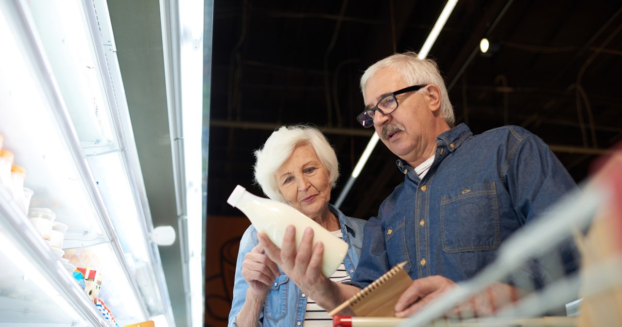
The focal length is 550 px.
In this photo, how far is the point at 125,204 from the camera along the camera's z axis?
275 centimetres

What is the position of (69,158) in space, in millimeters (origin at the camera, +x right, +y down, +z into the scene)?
(-764, -15, 1733)

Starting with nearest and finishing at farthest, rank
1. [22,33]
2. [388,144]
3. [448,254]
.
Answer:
[22,33]
[448,254]
[388,144]

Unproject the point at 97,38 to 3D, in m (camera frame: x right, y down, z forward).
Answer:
(-0.66, -0.39, 1.69)

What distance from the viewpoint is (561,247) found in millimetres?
1156

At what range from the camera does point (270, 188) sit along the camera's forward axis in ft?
8.01

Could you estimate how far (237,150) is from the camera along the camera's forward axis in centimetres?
943

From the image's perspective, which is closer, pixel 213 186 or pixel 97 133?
pixel 97 133

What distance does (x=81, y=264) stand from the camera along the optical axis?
2.58 m

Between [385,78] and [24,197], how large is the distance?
4.26 ft

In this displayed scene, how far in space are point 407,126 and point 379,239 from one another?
1.36ft

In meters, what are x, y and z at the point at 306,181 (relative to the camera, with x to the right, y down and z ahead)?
(-0.02, 0.08, 2.39)

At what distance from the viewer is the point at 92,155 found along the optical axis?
2.23 m

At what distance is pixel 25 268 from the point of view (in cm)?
169

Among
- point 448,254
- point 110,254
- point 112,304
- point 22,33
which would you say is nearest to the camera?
point 22,33

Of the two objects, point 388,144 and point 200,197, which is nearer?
point 388,144

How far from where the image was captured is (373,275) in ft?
5.91

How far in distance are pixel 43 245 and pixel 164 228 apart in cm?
191

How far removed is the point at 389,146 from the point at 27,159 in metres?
1.21

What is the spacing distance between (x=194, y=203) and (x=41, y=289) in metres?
1.27

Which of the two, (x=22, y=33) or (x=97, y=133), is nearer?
(x=22, y=33)

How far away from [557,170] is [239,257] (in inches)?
55.1

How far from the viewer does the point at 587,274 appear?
66 cm
